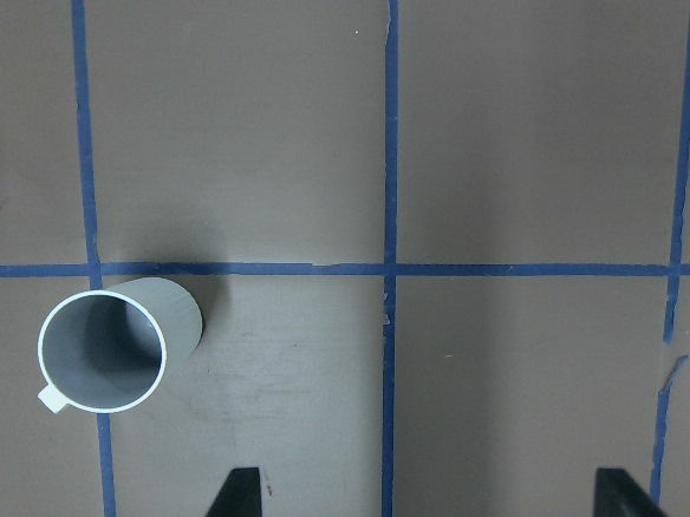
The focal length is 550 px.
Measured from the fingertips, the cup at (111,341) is 363mm away.
